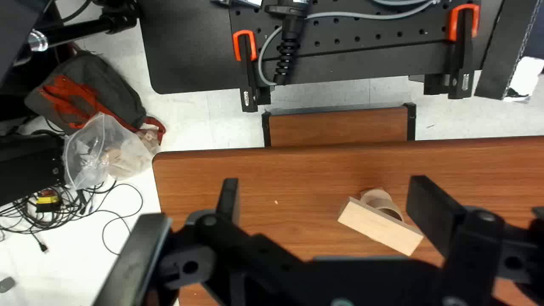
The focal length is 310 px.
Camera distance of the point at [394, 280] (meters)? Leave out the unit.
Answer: 0.088
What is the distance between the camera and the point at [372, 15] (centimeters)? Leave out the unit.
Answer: 38.7
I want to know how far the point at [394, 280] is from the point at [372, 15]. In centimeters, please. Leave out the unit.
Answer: 37.5
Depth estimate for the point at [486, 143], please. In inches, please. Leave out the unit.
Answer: 15.2
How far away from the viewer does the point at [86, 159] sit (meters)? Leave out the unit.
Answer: 1.131
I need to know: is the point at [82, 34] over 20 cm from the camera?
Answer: Yes.
